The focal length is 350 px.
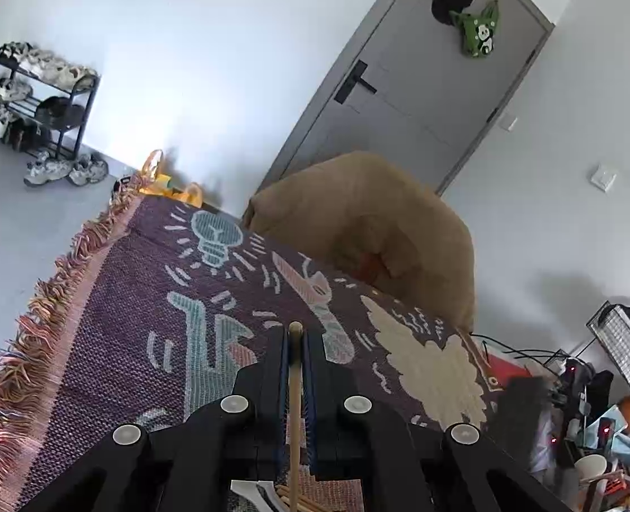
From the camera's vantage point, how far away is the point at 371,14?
123.9 cm

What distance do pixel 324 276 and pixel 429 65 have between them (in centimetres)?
136.4

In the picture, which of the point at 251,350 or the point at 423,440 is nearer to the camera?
the point at 423,440

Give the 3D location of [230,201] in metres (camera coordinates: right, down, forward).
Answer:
(-0.426, -0.276, 1.720)

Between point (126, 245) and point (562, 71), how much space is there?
5.951 feet

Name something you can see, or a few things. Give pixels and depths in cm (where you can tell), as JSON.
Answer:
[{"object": "grey door", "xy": [414, 80], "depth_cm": 142.7}, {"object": "shoe rack", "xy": [36, 97], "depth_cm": 117.4}, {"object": "wooden chopstick", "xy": [294, 418]}, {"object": "tan cushion", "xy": [375, 232], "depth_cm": 74.2}, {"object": "patterned purple cloth", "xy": [121, 334], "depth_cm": 25.2}]

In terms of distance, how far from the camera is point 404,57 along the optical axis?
1.36 meters

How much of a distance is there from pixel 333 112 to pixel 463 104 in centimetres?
66.9

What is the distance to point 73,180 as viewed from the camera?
126.9 cm

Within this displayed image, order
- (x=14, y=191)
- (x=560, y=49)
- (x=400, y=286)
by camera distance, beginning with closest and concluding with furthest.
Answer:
(x=400, y=286) < (x=14, y=191) < (x=560, y=49)

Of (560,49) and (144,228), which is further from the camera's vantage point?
(560,49)

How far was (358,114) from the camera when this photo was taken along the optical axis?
151.1 cm

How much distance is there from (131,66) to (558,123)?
6.300ft

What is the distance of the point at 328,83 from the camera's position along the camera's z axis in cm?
141.5

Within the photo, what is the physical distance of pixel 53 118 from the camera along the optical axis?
1.11 metres

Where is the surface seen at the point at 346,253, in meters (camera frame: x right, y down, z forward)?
(0.066, -0.005, 0.741)

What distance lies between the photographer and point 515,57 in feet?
4.42

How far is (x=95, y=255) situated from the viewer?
284mm
